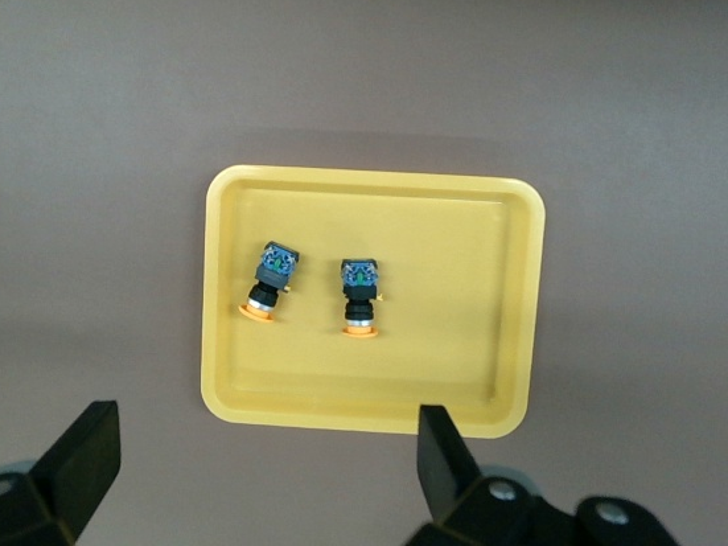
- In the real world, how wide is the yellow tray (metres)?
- around 0.331 metres
